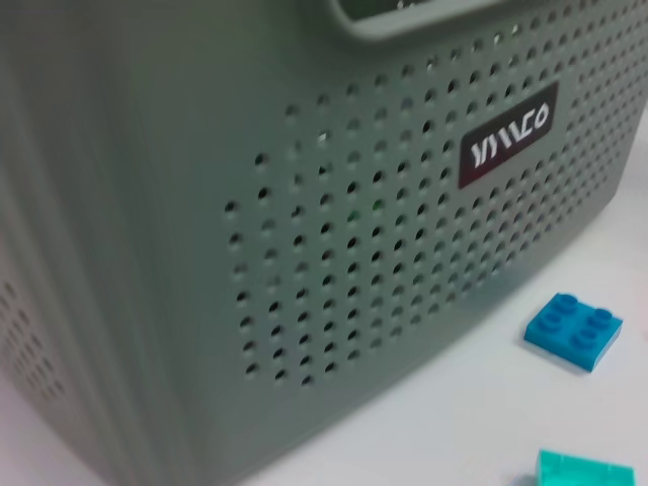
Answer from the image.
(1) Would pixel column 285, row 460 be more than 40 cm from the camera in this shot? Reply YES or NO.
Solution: NO
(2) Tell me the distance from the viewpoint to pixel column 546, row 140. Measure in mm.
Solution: Roughly 246 mm
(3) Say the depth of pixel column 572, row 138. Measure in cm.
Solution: Roughly 26.4 cm
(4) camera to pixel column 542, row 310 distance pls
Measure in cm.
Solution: Roughly 28.8 cm
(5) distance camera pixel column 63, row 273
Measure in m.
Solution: Roughly 0.148 m
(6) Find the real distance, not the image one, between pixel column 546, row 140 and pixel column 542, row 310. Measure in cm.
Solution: Roughly 8.5 cm
